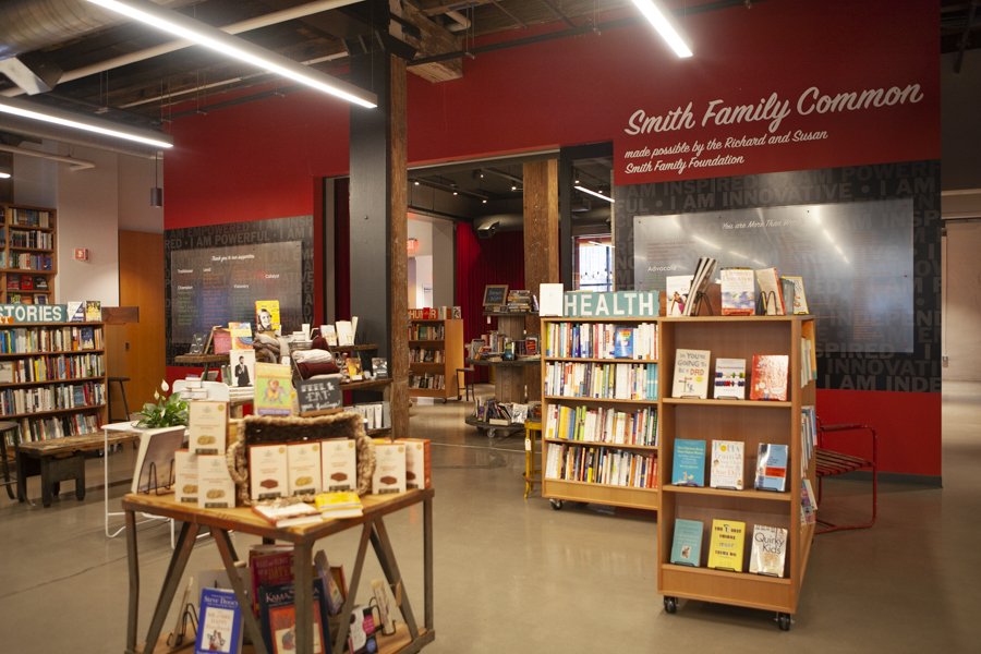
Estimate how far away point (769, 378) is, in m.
3.277
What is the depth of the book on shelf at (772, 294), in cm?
342.6
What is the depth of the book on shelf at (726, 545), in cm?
338.3
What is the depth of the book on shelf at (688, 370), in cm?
345.7
